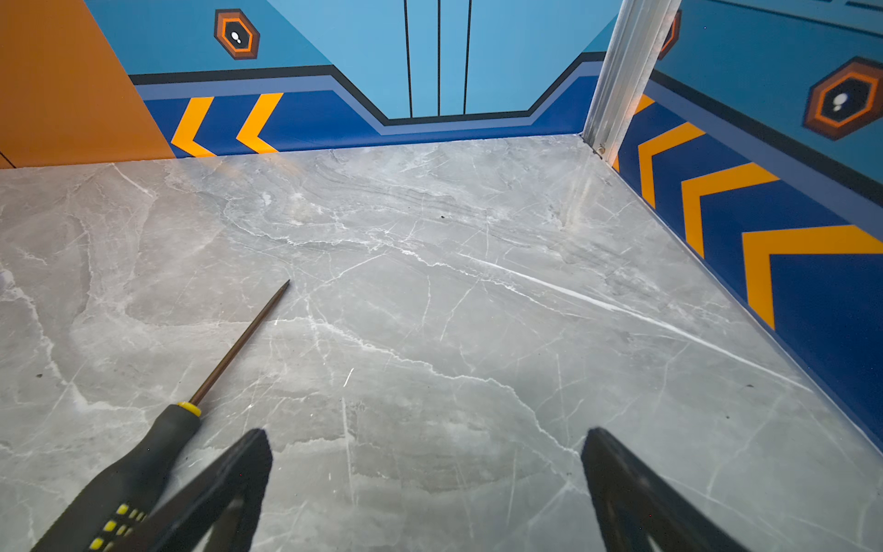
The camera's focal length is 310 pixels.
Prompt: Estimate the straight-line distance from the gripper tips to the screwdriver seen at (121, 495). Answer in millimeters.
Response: About 150 mm

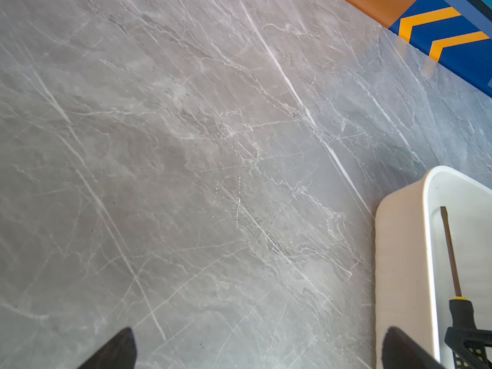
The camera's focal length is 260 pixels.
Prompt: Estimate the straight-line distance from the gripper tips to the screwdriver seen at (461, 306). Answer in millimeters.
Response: About 260 mm

